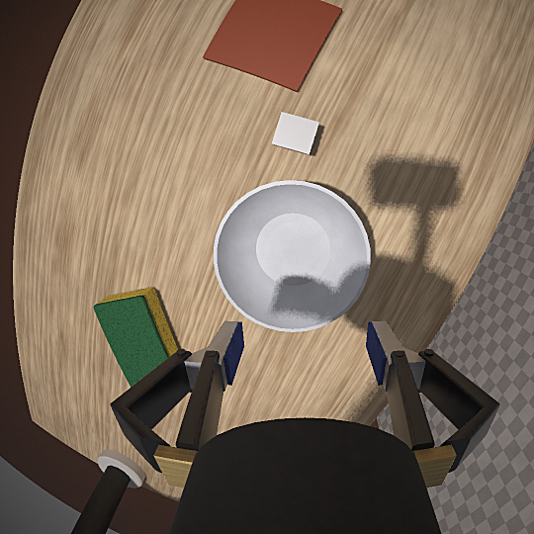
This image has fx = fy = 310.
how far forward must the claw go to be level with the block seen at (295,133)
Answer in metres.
0.097 m in the pointing direction.
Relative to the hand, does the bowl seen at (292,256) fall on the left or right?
Left!
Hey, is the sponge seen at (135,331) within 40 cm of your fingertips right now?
yep
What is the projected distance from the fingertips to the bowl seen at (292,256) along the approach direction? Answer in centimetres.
About 11.3 cm.
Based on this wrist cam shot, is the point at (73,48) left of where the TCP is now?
yep
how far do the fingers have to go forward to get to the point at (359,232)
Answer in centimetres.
Close to 8.2 cm.
